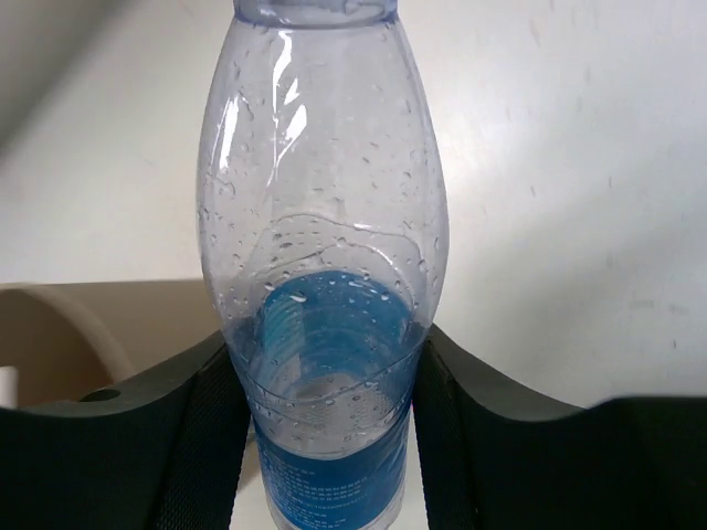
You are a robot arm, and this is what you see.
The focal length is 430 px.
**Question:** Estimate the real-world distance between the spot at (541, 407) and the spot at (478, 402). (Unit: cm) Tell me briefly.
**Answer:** Best guess: 1.0 centimetres.

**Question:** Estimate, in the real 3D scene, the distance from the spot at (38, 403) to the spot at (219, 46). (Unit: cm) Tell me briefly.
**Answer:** Around 38.8 centimetres.

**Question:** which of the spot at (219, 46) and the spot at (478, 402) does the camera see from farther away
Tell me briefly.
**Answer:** The spot at (219, 46) is more distant.

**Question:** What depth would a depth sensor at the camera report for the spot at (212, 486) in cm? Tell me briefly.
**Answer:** 9.5 centimetres, roughly.

